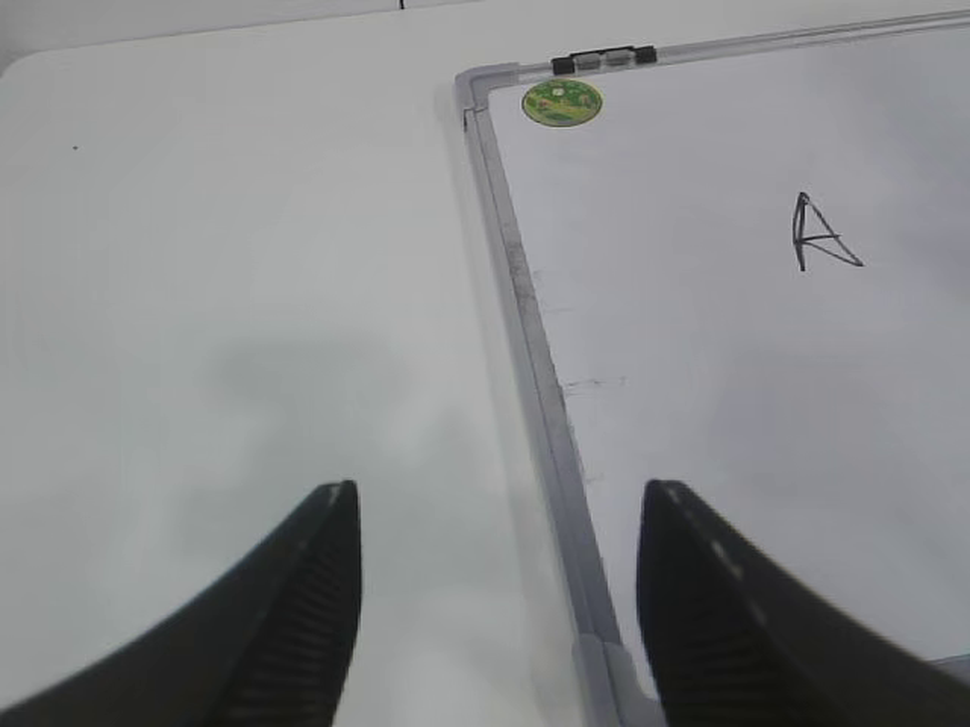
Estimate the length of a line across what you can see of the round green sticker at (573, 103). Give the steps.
Actual span ≈ 5.3 cm
Endpoints: (523, 103), (602, 103)
Apparent span = 602 − 523 = 79 px
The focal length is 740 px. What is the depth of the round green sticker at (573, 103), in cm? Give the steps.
Distance = focal length × actual span ÷ apparent span = 740 × 5.3 ÷ 79 = 49.6 cm
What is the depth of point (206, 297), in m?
0.425
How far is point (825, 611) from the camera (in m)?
0.081
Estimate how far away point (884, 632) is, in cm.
28.9
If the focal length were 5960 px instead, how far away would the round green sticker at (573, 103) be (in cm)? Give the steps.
Distance = focal length × actual span ÷ apparent span = 5960 × 5.3 ÷ 79 = 399.8 cm
